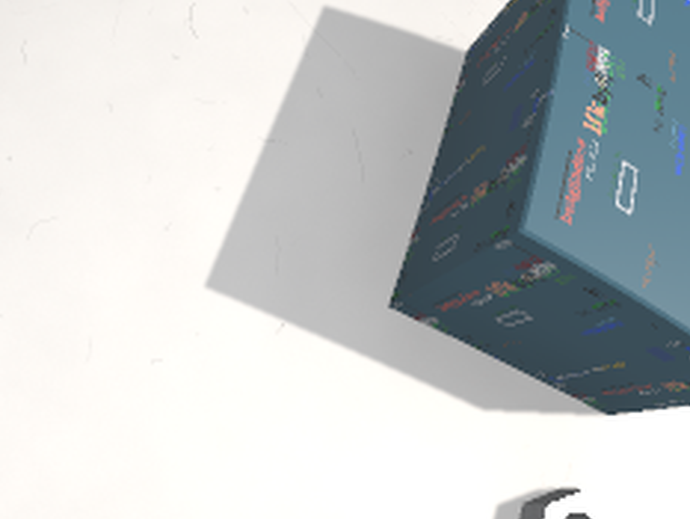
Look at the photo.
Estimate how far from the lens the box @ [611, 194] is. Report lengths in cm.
I'd say 14.4cm.
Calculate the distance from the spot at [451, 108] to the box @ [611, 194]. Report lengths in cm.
Just about 8.8cm.
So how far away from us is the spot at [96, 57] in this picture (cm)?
Around 19.3cm.
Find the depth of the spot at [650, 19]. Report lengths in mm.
Close to 166mm.
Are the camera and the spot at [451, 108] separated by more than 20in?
No
